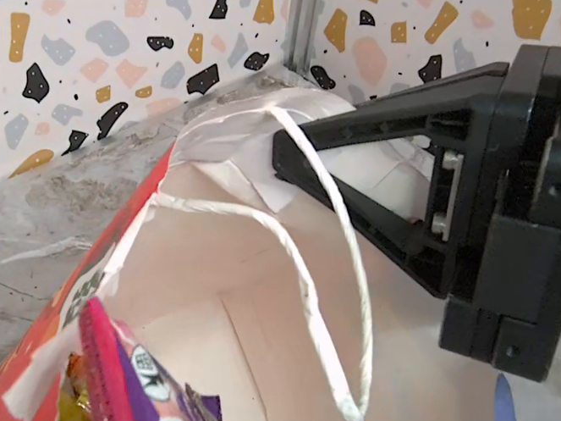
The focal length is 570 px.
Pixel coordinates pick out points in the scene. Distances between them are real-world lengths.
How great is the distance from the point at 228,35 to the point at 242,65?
0.058 metres

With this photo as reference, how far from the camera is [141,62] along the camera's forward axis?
69.5 centimetres

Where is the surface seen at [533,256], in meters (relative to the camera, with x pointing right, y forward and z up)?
(0.061, 0.159, -0.011)

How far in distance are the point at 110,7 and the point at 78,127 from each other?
14.0 centimetres

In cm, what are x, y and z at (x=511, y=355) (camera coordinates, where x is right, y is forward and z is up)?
(6.1, 17.1, -3.7)

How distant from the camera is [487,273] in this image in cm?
16.5

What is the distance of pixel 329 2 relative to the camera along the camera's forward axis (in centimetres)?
83.4

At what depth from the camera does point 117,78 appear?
677 millimetres

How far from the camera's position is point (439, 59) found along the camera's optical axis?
76.4 cm

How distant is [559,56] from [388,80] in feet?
2.050

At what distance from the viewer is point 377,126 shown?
206mm

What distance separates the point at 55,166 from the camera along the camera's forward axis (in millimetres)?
631

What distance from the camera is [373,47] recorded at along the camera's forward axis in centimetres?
81.5

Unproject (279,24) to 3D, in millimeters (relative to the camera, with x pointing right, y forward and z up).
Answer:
(-10, 847, 250)

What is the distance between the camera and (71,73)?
24.68 inches
